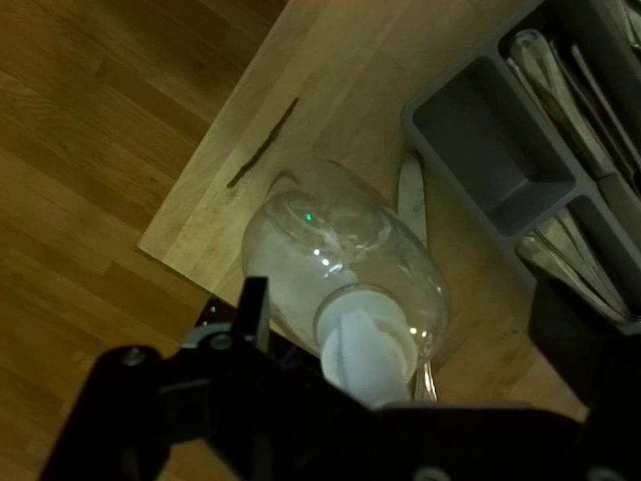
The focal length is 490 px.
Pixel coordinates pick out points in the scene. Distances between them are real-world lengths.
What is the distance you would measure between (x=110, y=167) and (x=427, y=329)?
4.030ft

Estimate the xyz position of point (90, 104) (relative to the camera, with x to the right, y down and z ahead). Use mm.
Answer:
(-572, -338, 1202)

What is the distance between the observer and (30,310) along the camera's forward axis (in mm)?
1359

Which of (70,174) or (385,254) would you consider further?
(70,174)

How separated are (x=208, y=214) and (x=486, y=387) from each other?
0.903 ft

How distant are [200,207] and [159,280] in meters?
1.059

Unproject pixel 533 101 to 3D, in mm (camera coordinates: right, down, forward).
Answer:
(140, -92, 329)

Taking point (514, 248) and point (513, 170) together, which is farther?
point (513, 170)

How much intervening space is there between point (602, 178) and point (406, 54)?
0.163m

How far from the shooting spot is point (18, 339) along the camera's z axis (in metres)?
1.383

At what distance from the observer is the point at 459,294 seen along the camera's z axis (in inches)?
15.66

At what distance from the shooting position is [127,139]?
1.232 m

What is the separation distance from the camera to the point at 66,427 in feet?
0.282

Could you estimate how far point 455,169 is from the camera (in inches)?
14.35

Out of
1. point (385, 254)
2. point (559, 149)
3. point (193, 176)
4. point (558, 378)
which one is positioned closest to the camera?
point (385, 254)

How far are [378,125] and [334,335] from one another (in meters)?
0.235

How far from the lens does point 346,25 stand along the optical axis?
337mm

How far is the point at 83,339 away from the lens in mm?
1394

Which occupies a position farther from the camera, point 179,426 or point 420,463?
point 179,426

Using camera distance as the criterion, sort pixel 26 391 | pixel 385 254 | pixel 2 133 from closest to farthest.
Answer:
pixel 385 254
pixel 2 133
pixel 26 391

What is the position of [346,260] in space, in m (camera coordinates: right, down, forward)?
(0.010, 0.008, 0.186)

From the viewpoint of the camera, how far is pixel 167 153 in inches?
49.15

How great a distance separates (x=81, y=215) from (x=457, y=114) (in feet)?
3.896
